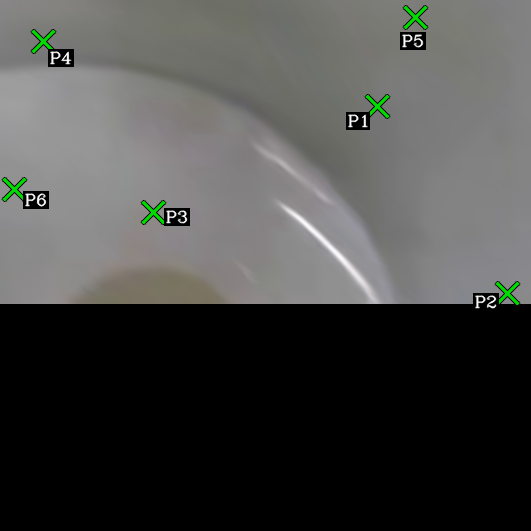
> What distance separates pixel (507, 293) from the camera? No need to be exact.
The depth is 38 cm.
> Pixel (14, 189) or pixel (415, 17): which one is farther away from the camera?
Pixel (415, 17) is the farther one.
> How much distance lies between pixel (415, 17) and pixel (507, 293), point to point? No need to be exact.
I'd say 15 cm.
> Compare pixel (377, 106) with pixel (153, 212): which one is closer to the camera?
Pixel (153, 212) is the nearer one.
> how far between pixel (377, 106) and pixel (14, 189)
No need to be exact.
The distance is about 19 cm.
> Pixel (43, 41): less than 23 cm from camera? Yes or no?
No
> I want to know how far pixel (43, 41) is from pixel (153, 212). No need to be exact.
About 9 cm.
